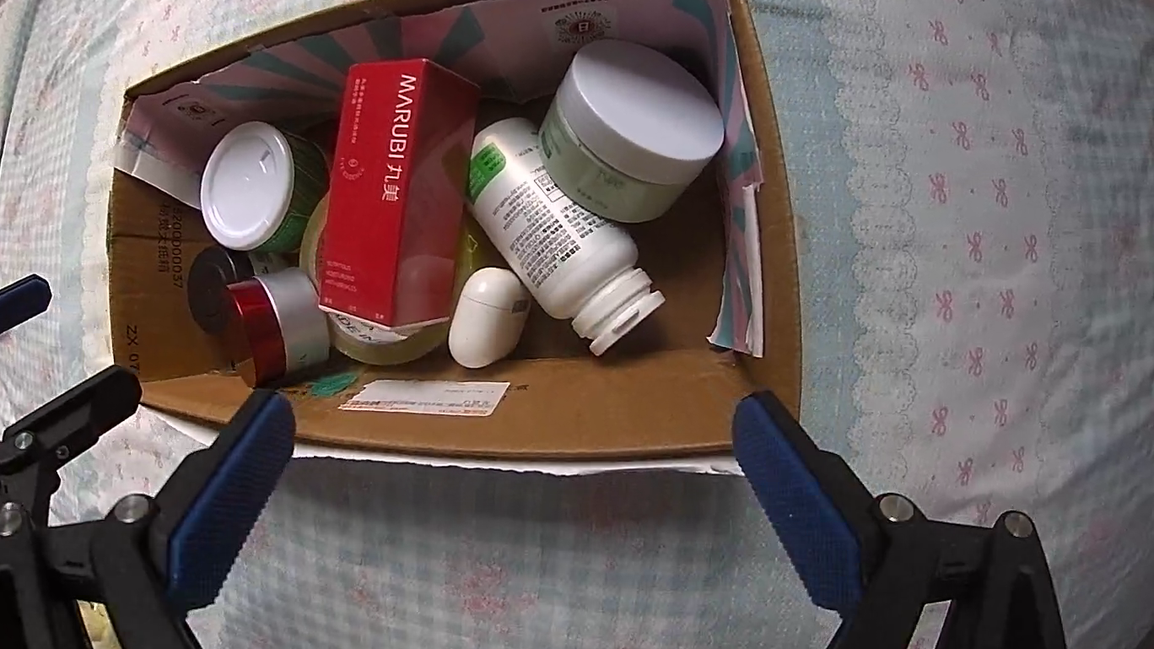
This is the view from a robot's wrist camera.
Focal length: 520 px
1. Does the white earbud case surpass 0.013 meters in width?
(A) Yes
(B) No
A
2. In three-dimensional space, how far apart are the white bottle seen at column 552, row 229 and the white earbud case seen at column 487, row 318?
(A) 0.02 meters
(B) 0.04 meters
B
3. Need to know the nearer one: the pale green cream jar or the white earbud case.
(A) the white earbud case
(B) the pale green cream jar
B
